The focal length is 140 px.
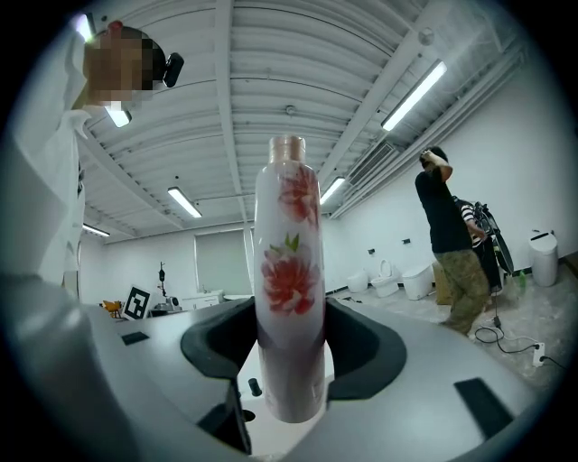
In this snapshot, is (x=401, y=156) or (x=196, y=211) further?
(x=196, y=211)

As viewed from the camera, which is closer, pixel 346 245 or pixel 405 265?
pixel 405 265

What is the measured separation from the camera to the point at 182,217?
10.777ft

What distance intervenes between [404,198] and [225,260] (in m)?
5.022

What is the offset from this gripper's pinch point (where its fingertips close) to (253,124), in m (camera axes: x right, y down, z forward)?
(-0.484, -1.491, 1.433)

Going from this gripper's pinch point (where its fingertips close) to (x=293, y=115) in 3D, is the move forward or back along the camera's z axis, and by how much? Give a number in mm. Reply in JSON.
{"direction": "forward", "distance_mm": 1406}

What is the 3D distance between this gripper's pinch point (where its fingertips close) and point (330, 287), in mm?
4832

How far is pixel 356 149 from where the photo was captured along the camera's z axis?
7.455ft

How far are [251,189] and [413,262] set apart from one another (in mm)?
4090

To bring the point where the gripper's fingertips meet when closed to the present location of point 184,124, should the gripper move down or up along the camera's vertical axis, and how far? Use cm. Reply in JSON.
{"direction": "up", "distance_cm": 139.2}

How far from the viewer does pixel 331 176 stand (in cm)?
309.8

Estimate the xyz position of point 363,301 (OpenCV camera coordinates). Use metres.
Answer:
(1.722, 1.678, 2.735)

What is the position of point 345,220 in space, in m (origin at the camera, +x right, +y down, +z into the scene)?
(2.052, -0.346, 4.792)

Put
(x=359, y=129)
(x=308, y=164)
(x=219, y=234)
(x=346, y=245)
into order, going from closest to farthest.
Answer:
(x=359, y=129)
(x=308, y=164)
(x=219, y=234)
(x=346, y=245)

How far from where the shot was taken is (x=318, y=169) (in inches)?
109.22

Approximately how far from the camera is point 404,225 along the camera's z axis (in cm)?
261.5

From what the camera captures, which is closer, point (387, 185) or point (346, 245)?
point (387, 185)

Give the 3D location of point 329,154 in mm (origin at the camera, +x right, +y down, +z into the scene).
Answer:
(758, -1446, 2363)

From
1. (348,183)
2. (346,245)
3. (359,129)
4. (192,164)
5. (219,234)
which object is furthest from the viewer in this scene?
(346,245)

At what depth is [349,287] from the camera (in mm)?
3802

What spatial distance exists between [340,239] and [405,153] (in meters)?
3.484

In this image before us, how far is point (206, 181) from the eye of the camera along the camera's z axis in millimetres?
2363

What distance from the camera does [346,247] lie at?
4824 millimetres

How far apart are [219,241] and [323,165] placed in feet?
11.873

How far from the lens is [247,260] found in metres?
3.997

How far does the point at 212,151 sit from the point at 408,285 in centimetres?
406.1

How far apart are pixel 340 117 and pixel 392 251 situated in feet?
10.546
